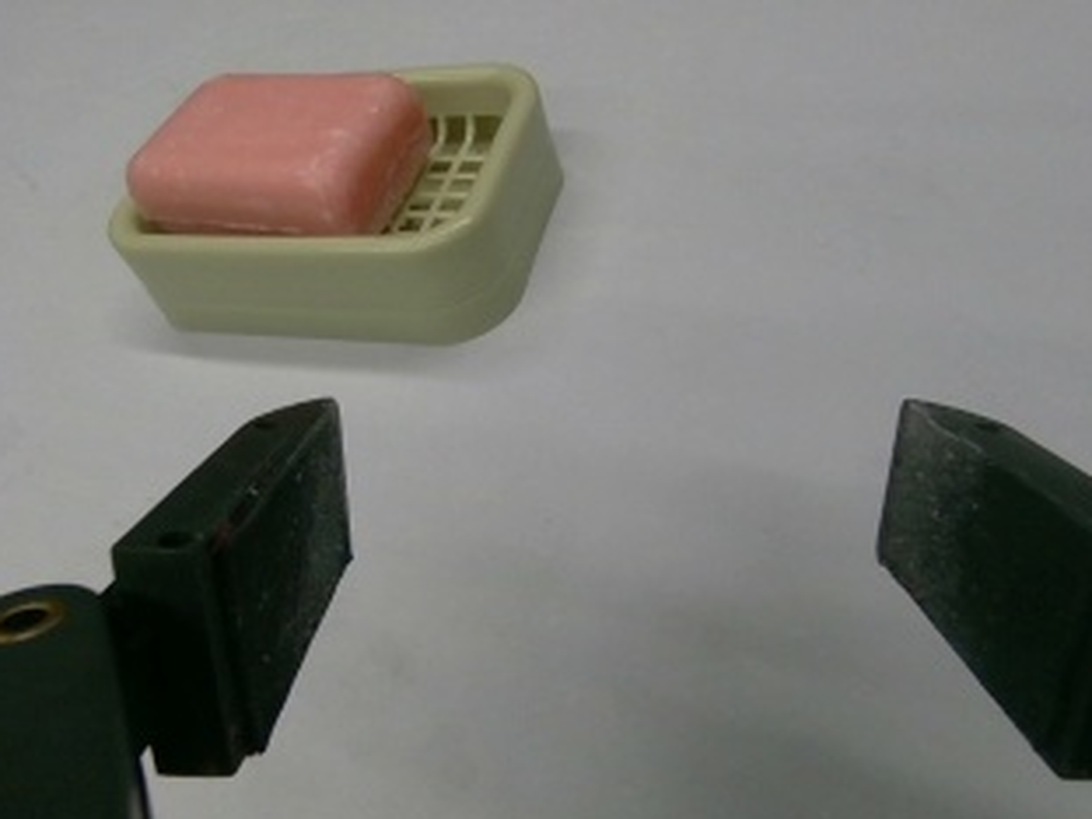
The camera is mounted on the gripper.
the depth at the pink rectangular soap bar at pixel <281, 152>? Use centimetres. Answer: approximately 20.2 centimetres
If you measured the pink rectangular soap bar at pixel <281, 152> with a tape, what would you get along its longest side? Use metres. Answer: approximately 0.083 metres
